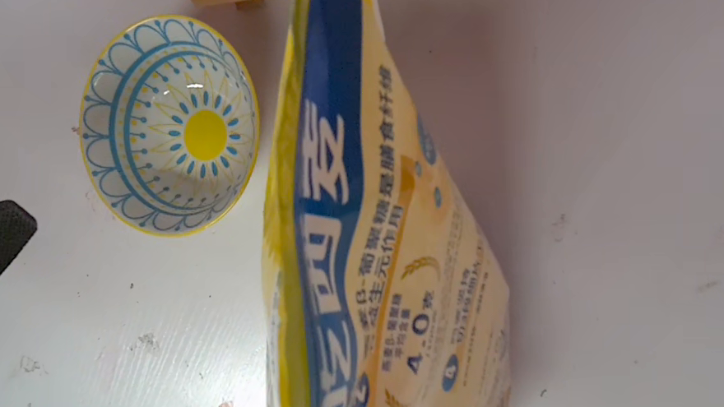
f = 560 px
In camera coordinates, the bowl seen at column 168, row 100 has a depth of 37.2 cm.
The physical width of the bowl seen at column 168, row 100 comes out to 10.9 cm.
